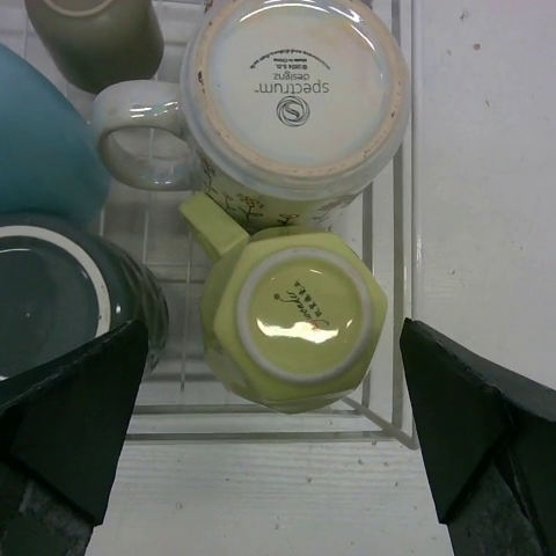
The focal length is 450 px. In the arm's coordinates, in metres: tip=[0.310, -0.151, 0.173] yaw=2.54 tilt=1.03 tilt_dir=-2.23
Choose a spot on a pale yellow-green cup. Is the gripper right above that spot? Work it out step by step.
Pale yellow-green cup: pixel (294, 315)
Where the gripper would land: (268, 356)
Offset right in the picture ≈ 0.009 m
Offset up in the picture ≈ 0.013 m
Picture right, in the arm's axes = (cos(yaw), sin(yaw)) = (cos(2.54), sin(2.54)) = (-0.824, 0.566)
Picture up, in the arm's axes = (-sin(yaw), cos(yaw)) = (-0.566, -0.824)
Move = offset right × picture right + offset up × picture up = 0.009 × (-0.824, 0.566) + 0.013 × (-0.566, -0.824) = (-0.015, -0.006) m
New position = tip + move = (0.310, -0.151) + (-0.015, -0.006) = (0.295, -0.157) m
Length of the move = √((-0.015)² + (-0.006)²) = 0.016 m
Lined up (within 0.02 m)? 0.016 < 0.02, so yes
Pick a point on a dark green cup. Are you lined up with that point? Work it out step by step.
Dark green cup: pixel (15, 301)
Where the gripper would land: (268, 356)
Offset right in the picture ≈ -0.095 m
Offset up in the picture ≈ 0.021 m
Picture right, in the arm's axes = (cos(yaw), sin(yaw)) = (cos(2.54), sin(2.54)) = (-0.824, 0.566)
Picture up, in the arm's axes = (-sin(yaw), cos(yaw)) = (-0.566, -0.824)
Move = offset right × picture right + offset up × picture up = -0.095 × (-0.824, 0.566) + 0.021 × (-0.566, -0.824) = (0.066, -0.071) m
New position = tip + move = (0.310, -0.151) + (0.066, -0.071) = (0.376, -0.222) m
Length of the move = √(0.066² + (-0.071)²) = 0.097 m
Lined up (within 0.02 m)? 0.097 ≥ 0.02, so no
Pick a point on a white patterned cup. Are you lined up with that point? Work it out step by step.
White patterned cup: pixel (294, 93)
Where the gripper would land: (268, 356)
Offset right in the picture ≈ 0.008 m
Offset up in the picture ≈ 0.093 m
Picture right, in the arm's axes = (cos(yaw), sin(yaw)) = (cos(2.54), sin(2.54)) = (-0.824, 0.566)
Picture up, in the arm's axes = (-sin(yaw), cos(yaw)) = (-0.566, -0.824)
Move = offset right × picture right + offset up × picture up = 0.008 × (-0.824, 0.566) + 0.093 × (-0.566, -0.824) = (-0.059, -0.072) m
New position = tip + move = (0.310, -0.151) + (-0.059, -0.072) = (0.251, -0.223) m
Length of the move = √((-0.059)² + (-0.072)²) = 0.093 m
Lined up (within 0.02 m)? 0.093 ≥ 0.02, so no
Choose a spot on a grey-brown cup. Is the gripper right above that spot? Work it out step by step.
Grey-brown cup: pixel (96, 41)
Where the gripper would land: (268, 356)
Offset right in the picture ≈ -0.086 m
Offset up in the picture ≈ 0.157 m
Picture right, in the arm's axes = (cos(yaw), sin(yaw)) = (cos(2.54), sin(2.54)) = (-0.824, 0.566)
Picture up, in the arm's axes = (-sin(yaw), cos(yaw)) = (-0.566, -0.824)
Move = offset right × picture right + offset up × picture up = -0.086 × (-0.824, 0.566) + 0.157 × (-0.566, -0.824) = (-0.018, -0.178) m
New position = tip + move = (0.310, -0.151) + (-0.018, -0.178) = (0.292, -0.329) m
Length of the move = √((-0.018)² + (-0.178)²) = 0.179 m
Lined up (within 0.02 m)? 0.179 ≥ 0.02, so no
